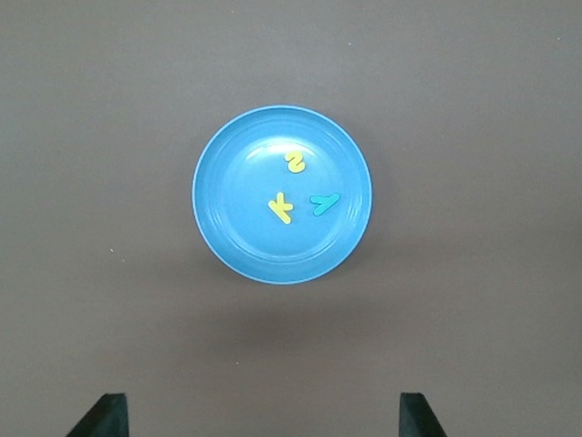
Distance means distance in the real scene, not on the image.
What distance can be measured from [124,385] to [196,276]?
0.167 meters

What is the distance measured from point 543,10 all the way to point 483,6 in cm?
6.6

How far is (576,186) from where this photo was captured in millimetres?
531

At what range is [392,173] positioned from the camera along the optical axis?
1.733 ft

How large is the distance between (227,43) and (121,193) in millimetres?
207

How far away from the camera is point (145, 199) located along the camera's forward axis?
53.3 cm

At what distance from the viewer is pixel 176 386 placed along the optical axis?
22.20 inches

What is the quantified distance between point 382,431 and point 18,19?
2.101ft

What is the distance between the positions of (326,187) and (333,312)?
15.0cm

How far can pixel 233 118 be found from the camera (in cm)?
49.6

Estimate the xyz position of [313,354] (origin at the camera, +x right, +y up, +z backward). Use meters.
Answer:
(0.028, -0.165, -0.558)

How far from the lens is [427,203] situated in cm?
53.3

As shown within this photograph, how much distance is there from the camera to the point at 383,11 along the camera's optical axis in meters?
0.503

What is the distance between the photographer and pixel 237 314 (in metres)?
0.551

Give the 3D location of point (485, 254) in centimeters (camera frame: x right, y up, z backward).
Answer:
(22.9, -4.2, -54.1)

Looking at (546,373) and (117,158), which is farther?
(546,373)

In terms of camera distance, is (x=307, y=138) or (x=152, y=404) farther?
(x=152, y=404)

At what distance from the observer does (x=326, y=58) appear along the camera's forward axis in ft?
1.676

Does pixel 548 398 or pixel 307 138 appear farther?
pixel 548 398

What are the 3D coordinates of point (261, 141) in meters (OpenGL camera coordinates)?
(-0.033, 0.086, -0.516)

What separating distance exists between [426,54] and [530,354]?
0.381 m
